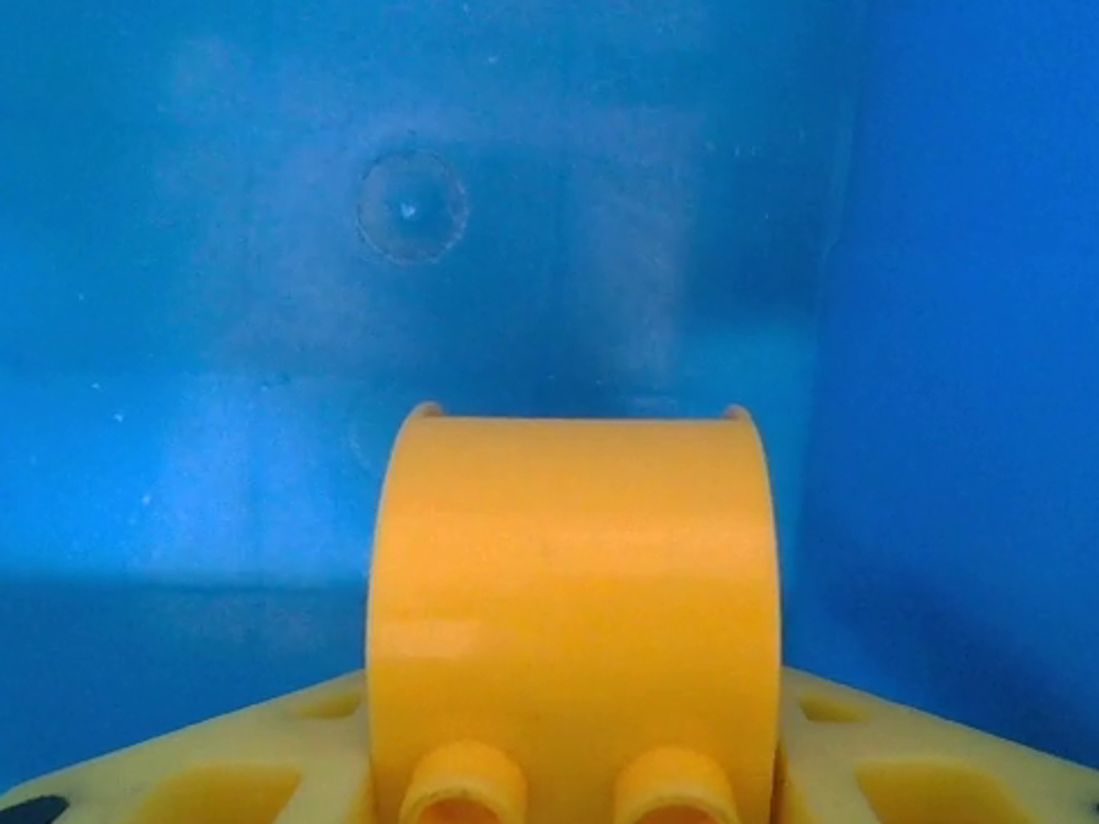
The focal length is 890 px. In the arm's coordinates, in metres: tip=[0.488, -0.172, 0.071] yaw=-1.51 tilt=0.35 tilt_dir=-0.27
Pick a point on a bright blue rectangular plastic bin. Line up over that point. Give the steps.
Bright blue rectangular plastic bin: at (246, 149)
Where the gripper would land: (577, 714)
Gap right in the picture ≈ -0.041 m
Gap up in the picture ≈ 0.064 m
Picture right, in the arm's axes = (cos(yaw), sin(yaw)) = (cos(-1.51), sin(-1.51)) = (0.061, -0.998)
Picture up, in the arm's axes = (-sin(yaw), cos(yaw)) = (0.998, 0.061)
Move = gap right × picture right + gap up × picture up = -0.041 × (0.061, -0.998) + 0.064 × (0.998, 0.061) = (0.061, 0.045) m
Goal = tip + move = (0.488, -0.172) + (0.061, 0.045) = (0.549, -0.127) m
Length of the move = √(0.061² + 0.045²) = 0.076 m
Lined up before the move (within 0.02 m)? 0.076 ≥ 0.02, so no
